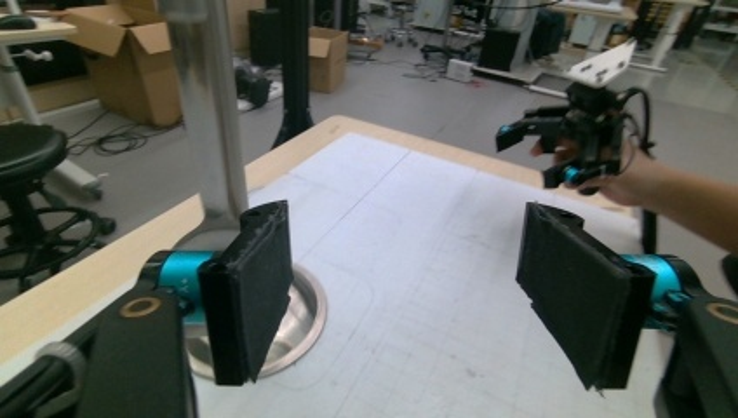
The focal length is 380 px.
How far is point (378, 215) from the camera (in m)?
0.520
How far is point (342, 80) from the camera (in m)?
3.003
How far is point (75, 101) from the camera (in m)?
2.246
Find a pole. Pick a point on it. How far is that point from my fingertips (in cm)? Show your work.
Where the fingertips would meet: at (401, 234), depth ≈ 11.4 cm
Pole: at (204, 112), depth ≈ 24.4 cm
Ahead = object depth - fingertip depth = 24.4 - 11.4 = 13.0 cm
Right of the fingertips ≈ -11.7 cm
Down from the fingertips ≈ -7.0 cm
Distance = √(ahead² + right² + down²) = √(13.0² + (-11.7)² + (-7.0)²) = 18.8 cm
